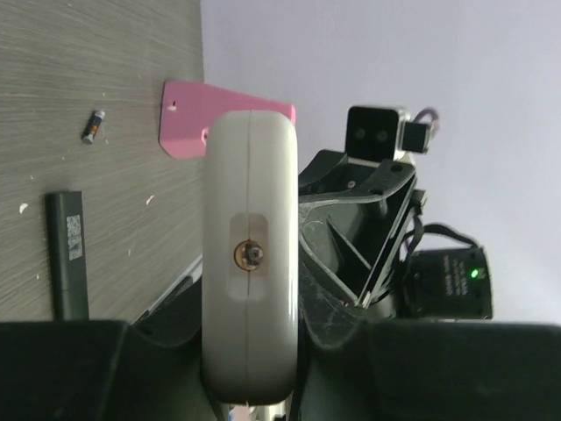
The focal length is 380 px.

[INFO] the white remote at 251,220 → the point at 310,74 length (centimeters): 75
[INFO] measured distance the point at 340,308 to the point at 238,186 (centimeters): 4
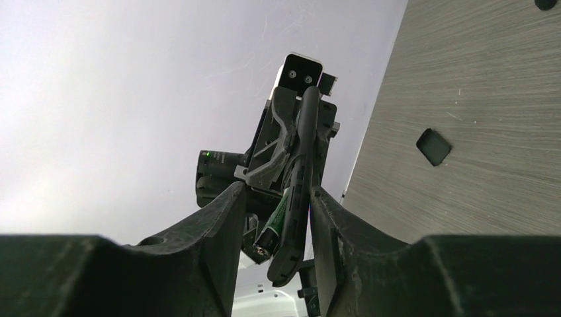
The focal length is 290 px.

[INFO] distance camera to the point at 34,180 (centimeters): 64
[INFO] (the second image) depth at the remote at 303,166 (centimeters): 16
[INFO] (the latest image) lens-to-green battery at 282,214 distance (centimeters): 14
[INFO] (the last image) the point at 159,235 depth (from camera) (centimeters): 8
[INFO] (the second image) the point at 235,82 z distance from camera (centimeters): 69
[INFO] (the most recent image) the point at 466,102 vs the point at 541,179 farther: point at 466,102
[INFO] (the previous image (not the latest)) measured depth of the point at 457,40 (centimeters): 73
